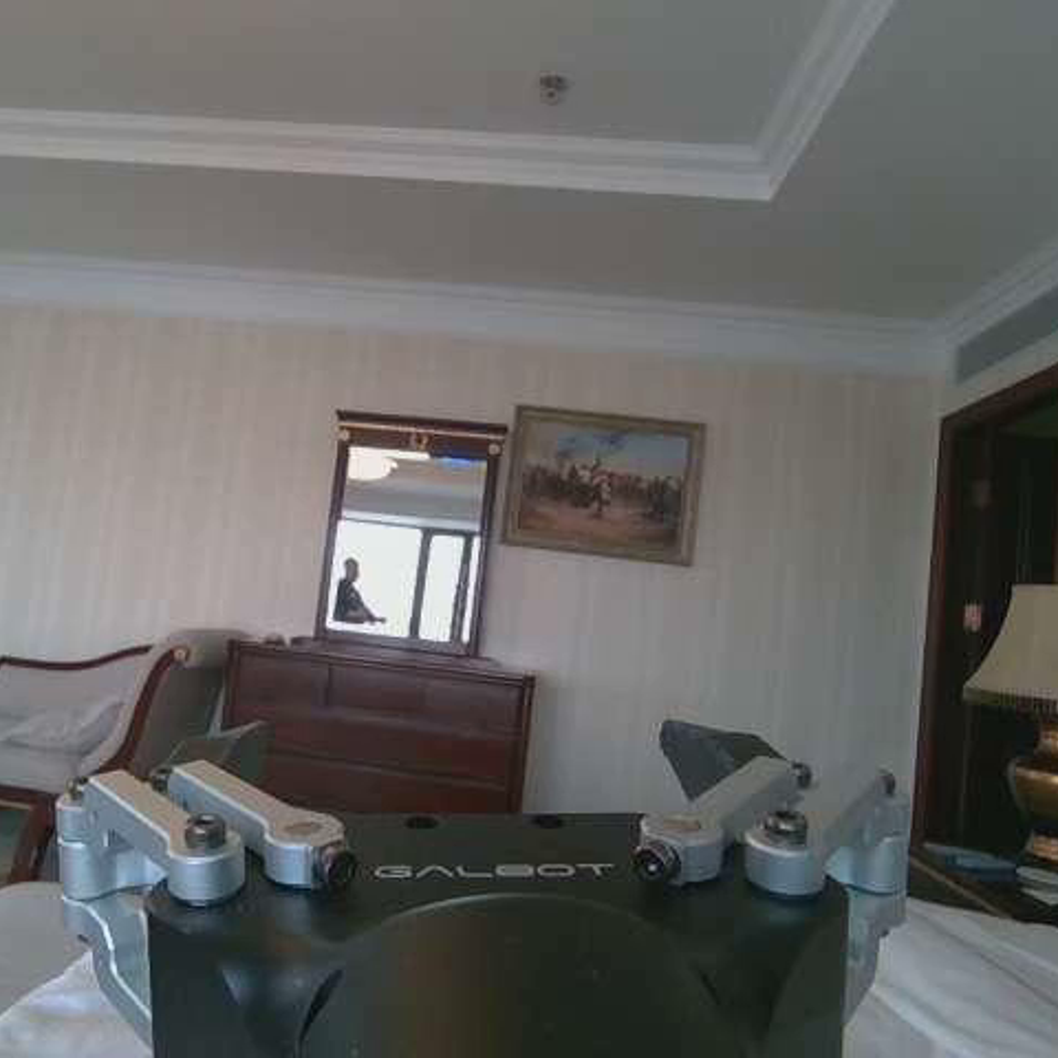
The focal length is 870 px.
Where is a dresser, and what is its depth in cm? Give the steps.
Pixel: (384, 730)
Opposite edges: (223, 714), (525, 746)
Span in pixels = √((525 − 223)² + (746 − 714)²) = 304 px
True span ≈ 112.9 cm
Depth = focal length × true span ÷ span in pixels = 870 × 112.9 ÷ 304 = 323.1 cm
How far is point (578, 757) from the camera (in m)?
3.575
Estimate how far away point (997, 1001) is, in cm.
108.9
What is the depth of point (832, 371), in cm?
361.6
